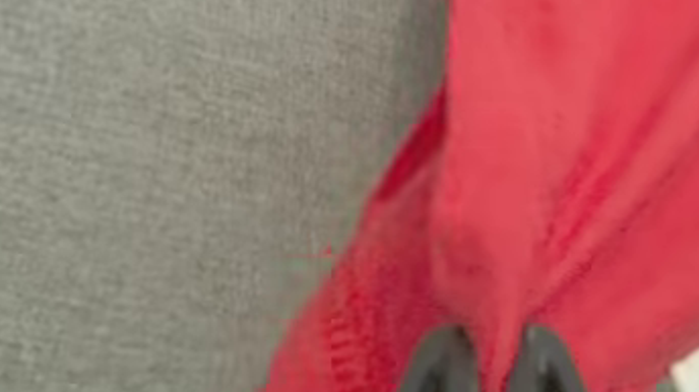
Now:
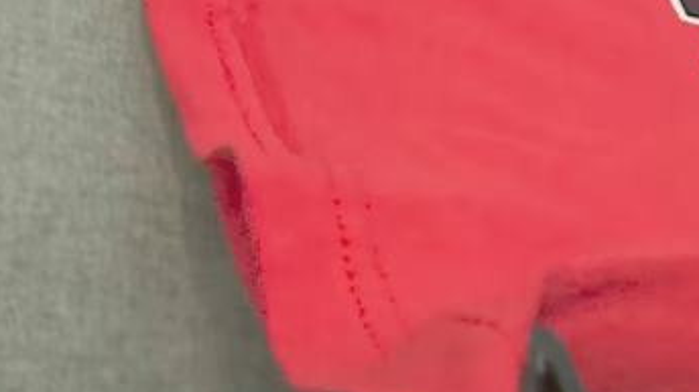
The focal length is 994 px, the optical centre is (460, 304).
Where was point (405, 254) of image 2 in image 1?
out of view
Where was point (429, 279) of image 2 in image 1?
out of view
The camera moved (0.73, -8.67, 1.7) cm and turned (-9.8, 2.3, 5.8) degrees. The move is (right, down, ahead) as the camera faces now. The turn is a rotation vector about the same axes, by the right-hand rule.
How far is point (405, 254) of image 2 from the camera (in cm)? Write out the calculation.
Same point in image 1: out of view, so can't triangulate
Depth ~ 15.6 cm
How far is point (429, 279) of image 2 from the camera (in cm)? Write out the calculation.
Same point in image 1: out of view, so can't triangulate
Depth ~ 15.3 cm
